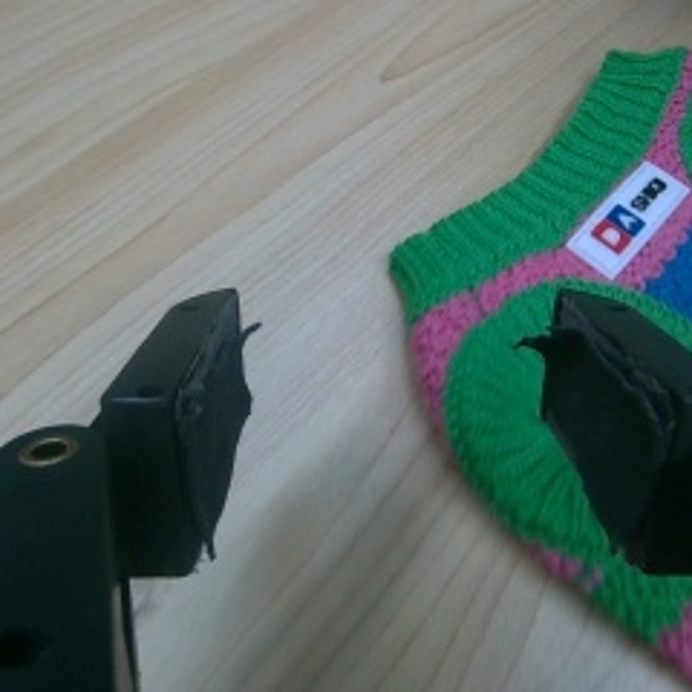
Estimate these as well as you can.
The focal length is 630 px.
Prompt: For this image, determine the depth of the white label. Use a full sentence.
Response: The white label lies at roughly 16.6 centimetres from the camera.

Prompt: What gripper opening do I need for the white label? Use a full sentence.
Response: Width-wise, the white label comes in at 1.5 centimetres.

